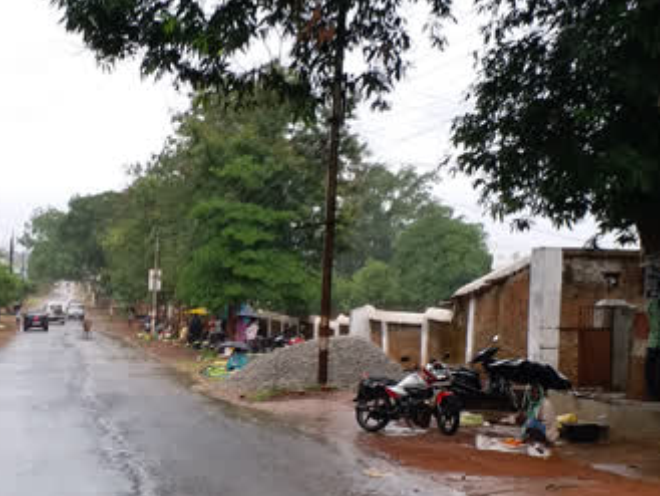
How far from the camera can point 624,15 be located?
1383 cm

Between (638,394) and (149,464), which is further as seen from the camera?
(638,394)

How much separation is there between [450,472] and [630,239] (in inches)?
294

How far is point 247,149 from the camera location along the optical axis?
40.5 metres

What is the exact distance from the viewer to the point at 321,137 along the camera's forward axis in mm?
40188

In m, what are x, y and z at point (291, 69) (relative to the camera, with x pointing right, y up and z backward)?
(-0.58, 2.67, -15.50)

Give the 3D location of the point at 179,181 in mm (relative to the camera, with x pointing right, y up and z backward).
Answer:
(-7313, 3215, -50122)

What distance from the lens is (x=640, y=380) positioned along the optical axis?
20.7m

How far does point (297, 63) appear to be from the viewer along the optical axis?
15445mm

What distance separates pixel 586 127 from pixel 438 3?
10.2 feet

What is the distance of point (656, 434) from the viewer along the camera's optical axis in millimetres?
16910

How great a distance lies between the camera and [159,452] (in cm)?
1428

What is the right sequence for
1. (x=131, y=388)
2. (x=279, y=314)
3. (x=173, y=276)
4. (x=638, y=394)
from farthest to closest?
(x=173, y=276)
(x=279, y=314)
(x=131, y=388)
(x=638, y=394)

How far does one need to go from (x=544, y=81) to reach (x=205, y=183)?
28628 millimetres

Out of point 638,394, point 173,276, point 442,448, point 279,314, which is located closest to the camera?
point 442,448

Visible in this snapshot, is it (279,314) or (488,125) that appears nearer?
(488,125)

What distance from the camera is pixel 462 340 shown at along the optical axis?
27.7m

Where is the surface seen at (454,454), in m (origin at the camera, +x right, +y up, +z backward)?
(1.70, -2.89, -15.25)

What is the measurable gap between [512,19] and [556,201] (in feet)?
9.37

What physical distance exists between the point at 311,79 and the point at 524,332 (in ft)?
32.4

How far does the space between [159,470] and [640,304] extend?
11870 mm

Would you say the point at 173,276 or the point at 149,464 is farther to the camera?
the point at 173,276

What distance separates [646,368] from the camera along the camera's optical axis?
18070 millimetres
